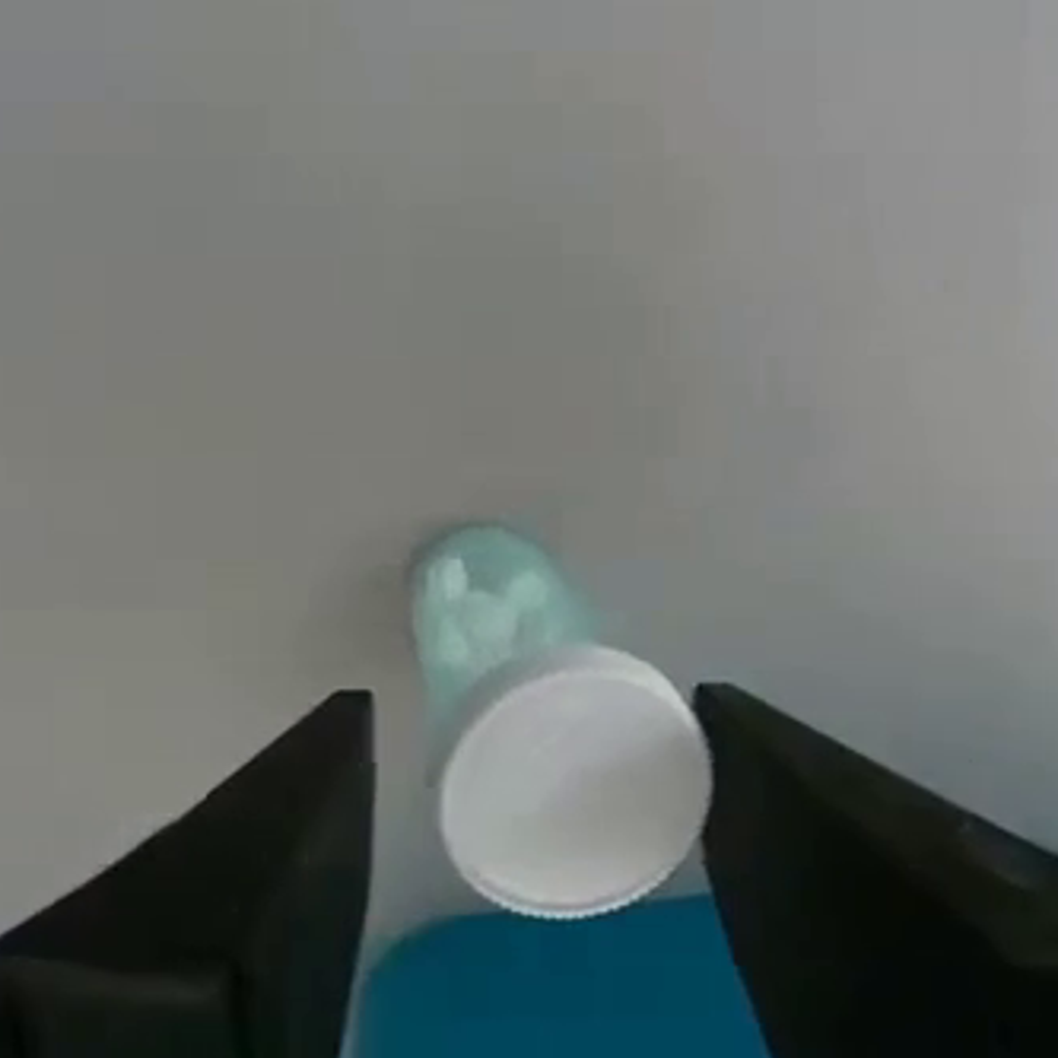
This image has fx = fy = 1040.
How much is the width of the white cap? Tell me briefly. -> Just about 0.023 meters.
